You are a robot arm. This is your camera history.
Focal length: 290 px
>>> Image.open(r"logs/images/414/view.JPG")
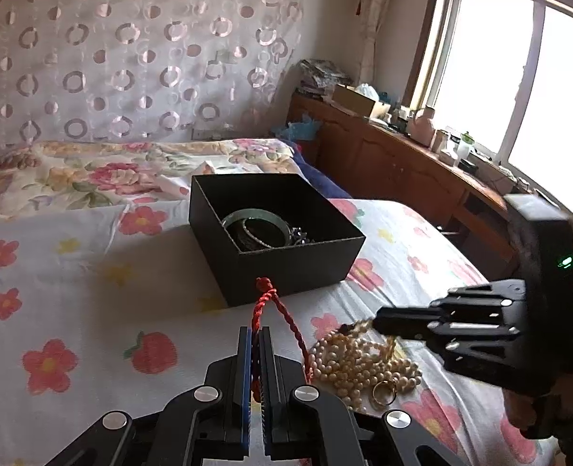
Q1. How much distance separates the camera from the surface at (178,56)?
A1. roughly 5.2 feet

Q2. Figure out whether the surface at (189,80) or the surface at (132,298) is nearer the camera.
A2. the surface at (132,298)

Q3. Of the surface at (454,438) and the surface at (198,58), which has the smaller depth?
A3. the surface at (454,438)

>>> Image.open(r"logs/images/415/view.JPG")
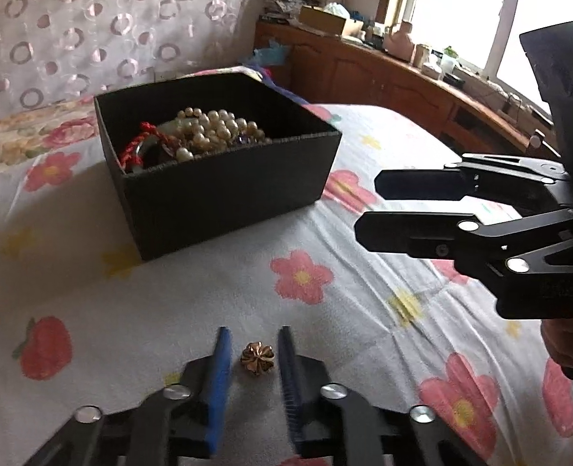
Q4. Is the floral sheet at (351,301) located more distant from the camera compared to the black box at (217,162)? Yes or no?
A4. yes

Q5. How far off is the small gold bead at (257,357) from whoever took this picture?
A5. roughly 0.4 feet

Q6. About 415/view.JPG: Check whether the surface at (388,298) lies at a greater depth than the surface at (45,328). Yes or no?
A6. yes

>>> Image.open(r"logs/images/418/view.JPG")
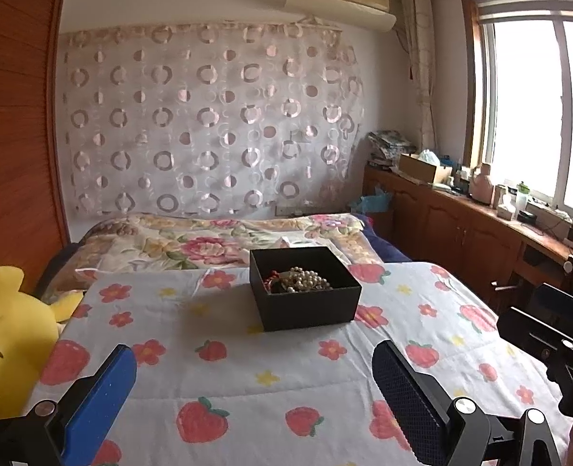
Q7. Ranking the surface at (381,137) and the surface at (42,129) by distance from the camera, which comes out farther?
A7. the surface at (381,137)

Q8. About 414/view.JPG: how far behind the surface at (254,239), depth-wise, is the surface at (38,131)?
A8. roughly 3.4 feet

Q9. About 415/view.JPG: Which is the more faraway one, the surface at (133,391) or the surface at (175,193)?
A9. the surface at (175,193)

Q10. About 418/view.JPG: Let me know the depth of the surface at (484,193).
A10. roughly 4.9 feet

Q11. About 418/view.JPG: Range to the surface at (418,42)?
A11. roughly 5.8 feet

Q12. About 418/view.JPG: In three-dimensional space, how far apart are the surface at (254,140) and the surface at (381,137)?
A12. roughly 3.4 feet

